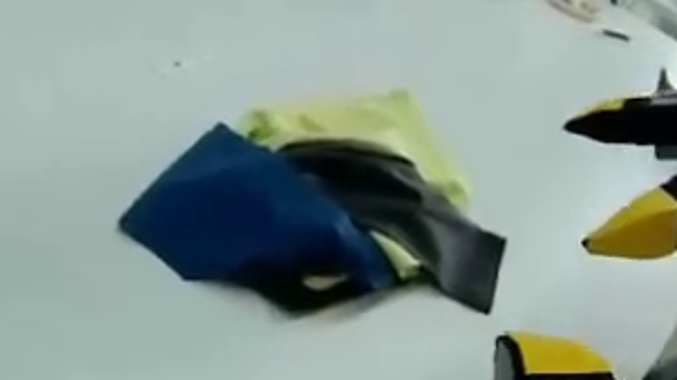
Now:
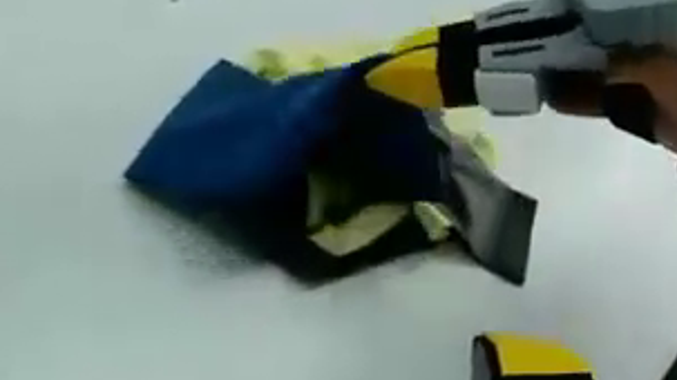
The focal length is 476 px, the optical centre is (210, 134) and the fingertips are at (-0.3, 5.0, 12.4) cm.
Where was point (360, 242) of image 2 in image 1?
[336, 279]
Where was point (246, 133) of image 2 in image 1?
[235, 187]
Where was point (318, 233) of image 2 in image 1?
[297, 273]
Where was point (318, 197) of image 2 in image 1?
[297, 242]
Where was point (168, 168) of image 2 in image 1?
[161, 218]
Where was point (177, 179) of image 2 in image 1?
[169, 228]
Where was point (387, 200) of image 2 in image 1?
[360, 243]
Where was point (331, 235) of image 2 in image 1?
[309, 274]
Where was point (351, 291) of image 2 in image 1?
[328, 323]
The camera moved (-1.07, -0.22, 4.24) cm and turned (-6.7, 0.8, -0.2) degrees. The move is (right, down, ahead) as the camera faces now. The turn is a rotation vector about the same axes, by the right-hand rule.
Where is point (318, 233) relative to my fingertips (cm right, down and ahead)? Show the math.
In image 1: (297, 273)
Lens distortion: small
Without the rotation = (297, 273) rotated by (6.7, -0.8, 0.2) degrees = (288, 214)
Disparity in x = 288 - 318 = -30 px
Pixels from centre = 288 - 210 = 78 px
Depth = (focal length * move right - pixels from centre * move ahead) / disparity = (476 * (-1.07) - 78 * 4.24) / (-30) = (-509.32 - 330.72) / (-30) = -840.04 / (-30) = 28.0 cm
Right of the camera ≈ 6.6 cm
Down from the camera ≈ 6.0 cm
Offset = (right, down, depth) - fingertips = (6.6, 6.0, 28.0) - (-0.3, 5.0, 12.4) = (6.9, 1.0, 15.6) cm
Would closing now pinch that exact spot? no
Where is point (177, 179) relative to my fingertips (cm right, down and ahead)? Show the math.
In image 1: (169, 228)
Lens distortion: too large to triangulate
Estimated depth ≈ 29.8 cm
Right of the camera = (x - centre x) * depth / focal length = (177 - 210) * 29.8 / 476 = -2.1 cm
Down from the camera = (y - centre y) * depth / focal length = (179 - 134) * 29.8 / 476 = 2.8 cm
Offset = (right, down, depth) - fingertips = (-2.1, 2.8, 29.8) - (-0.3, 5.0, 12.4) = (-1.8, -2.2, 17.4) cm
Would closing now pinch that exact spot? no
